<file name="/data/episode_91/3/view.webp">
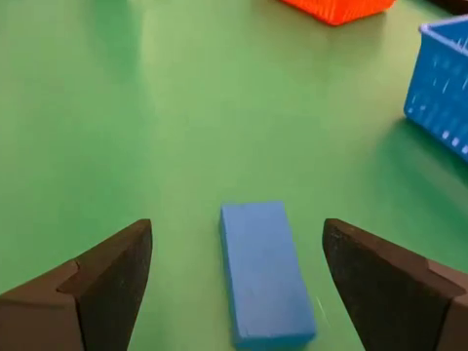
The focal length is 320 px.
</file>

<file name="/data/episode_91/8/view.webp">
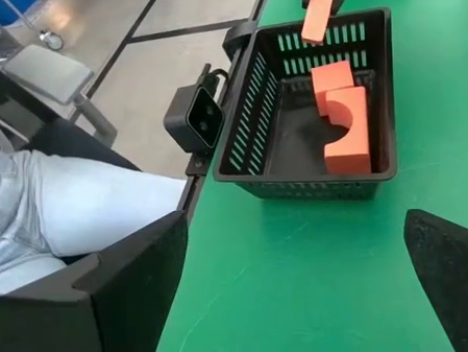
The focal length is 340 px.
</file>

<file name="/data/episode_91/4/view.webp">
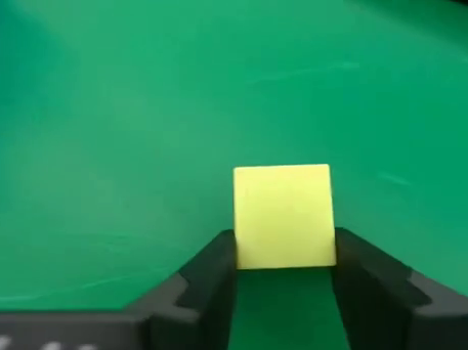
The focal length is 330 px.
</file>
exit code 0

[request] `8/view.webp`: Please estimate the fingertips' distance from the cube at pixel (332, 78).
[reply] 18.0 cm.
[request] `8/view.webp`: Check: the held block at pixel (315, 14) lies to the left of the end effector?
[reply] No.
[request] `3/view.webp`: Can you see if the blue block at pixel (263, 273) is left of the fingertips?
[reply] No.
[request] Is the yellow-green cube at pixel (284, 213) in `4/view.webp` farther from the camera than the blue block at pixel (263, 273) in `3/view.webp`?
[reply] No.
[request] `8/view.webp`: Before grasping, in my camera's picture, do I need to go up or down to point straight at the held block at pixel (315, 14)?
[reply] Up.
